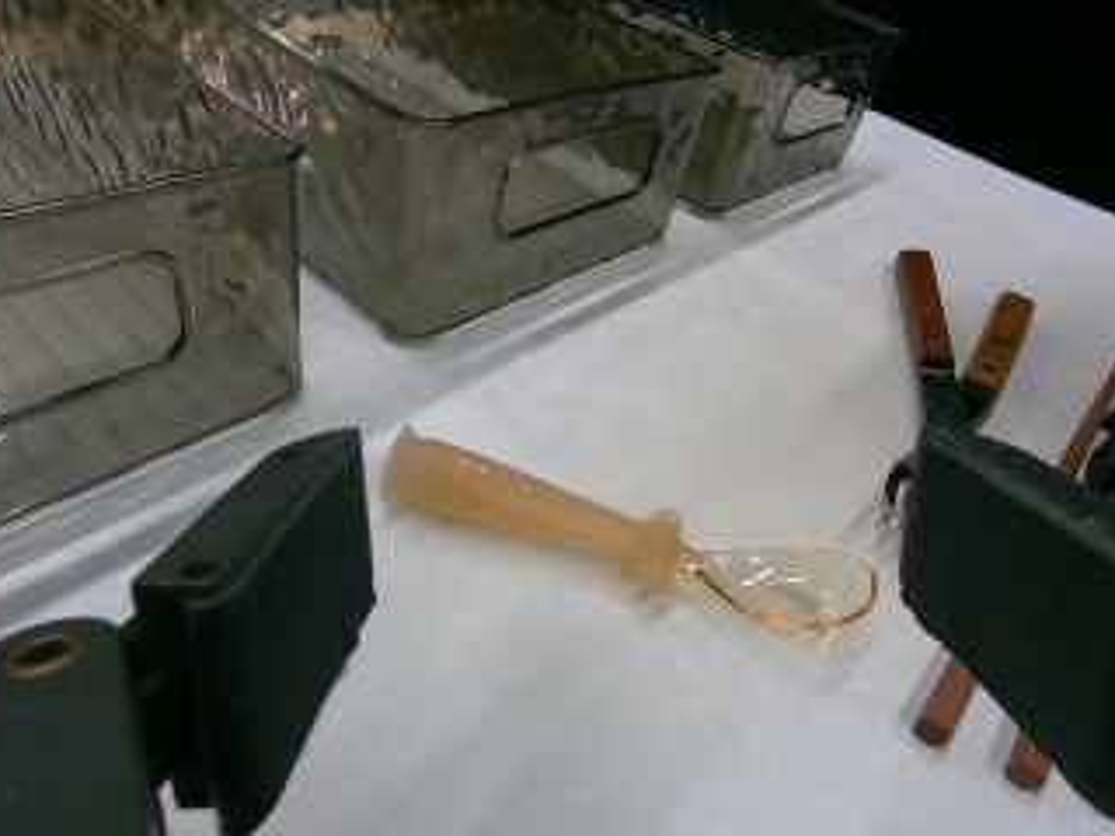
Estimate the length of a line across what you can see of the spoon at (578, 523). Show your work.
True span ≈ 13.5 cm
Edges: (384, 468), (870, 607)
Span in pixels = sqrt((870 - 384)^2 + (607 - 468)^2) = 505 px
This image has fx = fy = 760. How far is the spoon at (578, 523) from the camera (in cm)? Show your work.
Distance = focal length * true span / span in pixels = 760 * 13.5 / 505 = 20.3 cm
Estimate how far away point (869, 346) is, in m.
0.31
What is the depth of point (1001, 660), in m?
0.08
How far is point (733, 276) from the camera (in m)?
0.33
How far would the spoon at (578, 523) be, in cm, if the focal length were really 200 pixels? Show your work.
Distance = focal length * true span / span in pixels = 200 * 13.5 / 505 = 5.3 cm
